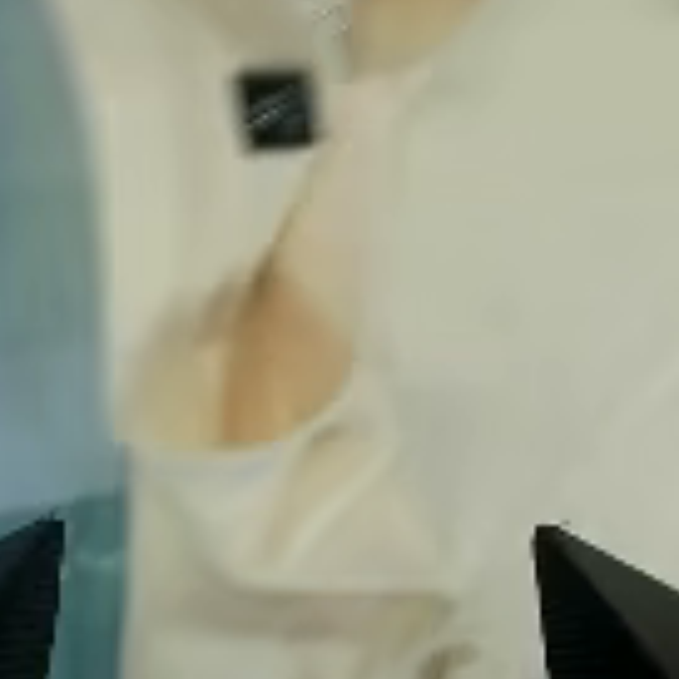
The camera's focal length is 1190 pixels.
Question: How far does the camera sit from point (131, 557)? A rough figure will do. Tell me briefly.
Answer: The distance from the camera to point (131, 557) is 29 centimetres.

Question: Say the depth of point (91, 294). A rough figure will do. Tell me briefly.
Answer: The camera is separated from point (91, 294) by 26 centimetres.

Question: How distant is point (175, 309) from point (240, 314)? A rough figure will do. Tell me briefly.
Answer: In the real scene, point (240, 314) and point (175, 309) are separated by 2 centimetres, point to point.

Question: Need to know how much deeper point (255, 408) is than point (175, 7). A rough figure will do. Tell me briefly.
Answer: How much farther point (255, 408) is than point (175, 7) from the camera: 4 centimetres.

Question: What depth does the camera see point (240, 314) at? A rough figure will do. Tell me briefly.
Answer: The camera is separated from point (240, 314) by 29 centimetres.

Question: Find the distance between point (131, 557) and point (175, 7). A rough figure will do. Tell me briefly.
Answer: Measured in 3D, the distance from point (131, 557) to point (175, 7) is 13 centimetres.

